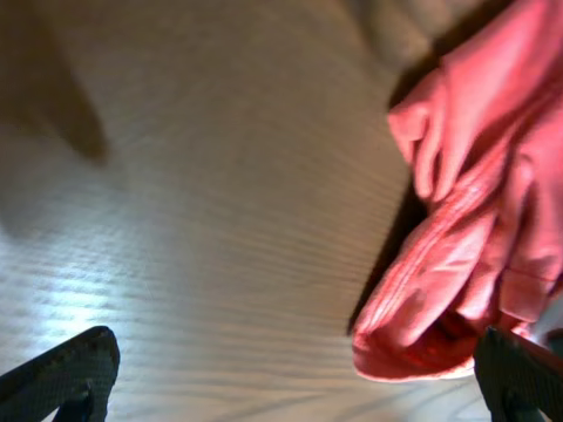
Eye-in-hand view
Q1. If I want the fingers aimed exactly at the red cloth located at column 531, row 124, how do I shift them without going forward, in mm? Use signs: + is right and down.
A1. 98, -35

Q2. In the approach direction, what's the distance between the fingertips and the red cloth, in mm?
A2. 86

